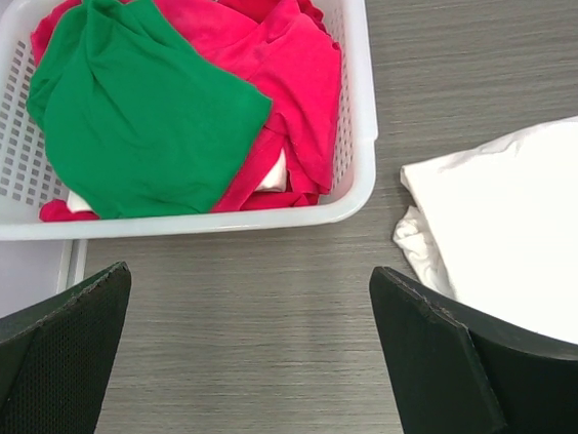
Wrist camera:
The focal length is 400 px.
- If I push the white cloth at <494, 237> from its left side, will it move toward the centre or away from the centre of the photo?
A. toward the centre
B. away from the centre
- B
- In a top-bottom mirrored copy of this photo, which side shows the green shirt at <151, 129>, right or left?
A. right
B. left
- B
